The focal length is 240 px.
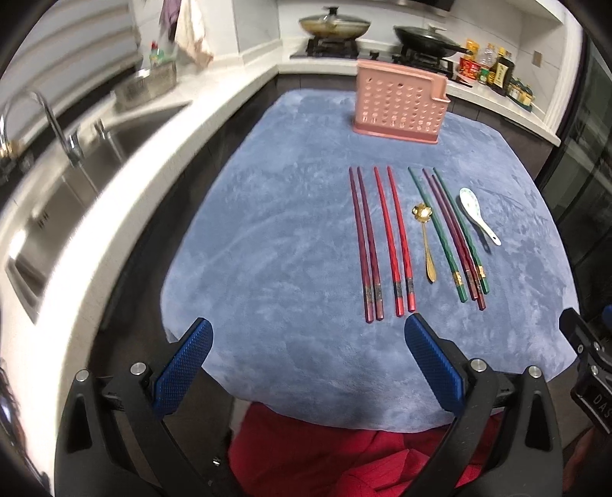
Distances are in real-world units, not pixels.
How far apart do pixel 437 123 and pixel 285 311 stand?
0.448 m

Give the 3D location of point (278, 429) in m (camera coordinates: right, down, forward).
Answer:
(-0.030, 0.197, 0.199)

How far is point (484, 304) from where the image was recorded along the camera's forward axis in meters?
0.222

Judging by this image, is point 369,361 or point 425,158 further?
point 425,158

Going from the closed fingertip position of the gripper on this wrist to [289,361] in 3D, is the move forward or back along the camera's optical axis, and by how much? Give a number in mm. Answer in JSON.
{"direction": "forward", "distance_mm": 83}

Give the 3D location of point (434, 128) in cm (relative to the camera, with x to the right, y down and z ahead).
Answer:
(26.2, -24.5, 38.4)

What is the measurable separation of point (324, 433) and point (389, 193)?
327 mm

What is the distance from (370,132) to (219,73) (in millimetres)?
614

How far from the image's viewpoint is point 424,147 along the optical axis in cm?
40.1

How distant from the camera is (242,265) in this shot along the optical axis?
0.273m

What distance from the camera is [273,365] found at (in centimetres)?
21.3

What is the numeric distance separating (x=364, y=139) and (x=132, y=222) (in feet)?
1.374

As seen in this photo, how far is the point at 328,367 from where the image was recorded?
0.686 feet

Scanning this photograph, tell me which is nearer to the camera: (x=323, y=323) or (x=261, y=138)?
(x=323, y=323)

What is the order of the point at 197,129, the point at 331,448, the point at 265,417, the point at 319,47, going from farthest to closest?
the point at 319,47 > the point at 197,129 > the point at 265,417 > the point at 331,448

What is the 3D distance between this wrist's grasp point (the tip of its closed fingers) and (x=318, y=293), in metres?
0.123

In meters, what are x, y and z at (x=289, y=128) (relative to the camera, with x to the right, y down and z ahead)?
(-0.036, -0.247, 0.441)

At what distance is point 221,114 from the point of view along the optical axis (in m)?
0.419

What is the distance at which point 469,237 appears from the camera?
0.909 ft

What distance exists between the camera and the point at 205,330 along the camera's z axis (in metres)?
0.100

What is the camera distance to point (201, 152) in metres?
0.403

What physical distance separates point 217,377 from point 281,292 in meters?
0.123

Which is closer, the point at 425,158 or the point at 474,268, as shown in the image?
the point at 474,268

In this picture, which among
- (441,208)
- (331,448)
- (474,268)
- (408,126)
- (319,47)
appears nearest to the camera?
(331,448)

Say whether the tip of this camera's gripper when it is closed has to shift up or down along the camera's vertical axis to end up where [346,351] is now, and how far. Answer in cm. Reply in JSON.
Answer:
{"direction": "down", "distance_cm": 6.8}

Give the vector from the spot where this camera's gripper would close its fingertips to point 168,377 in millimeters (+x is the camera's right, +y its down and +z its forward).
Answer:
(-48, 11, -67)

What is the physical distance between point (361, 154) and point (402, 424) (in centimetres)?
40.2
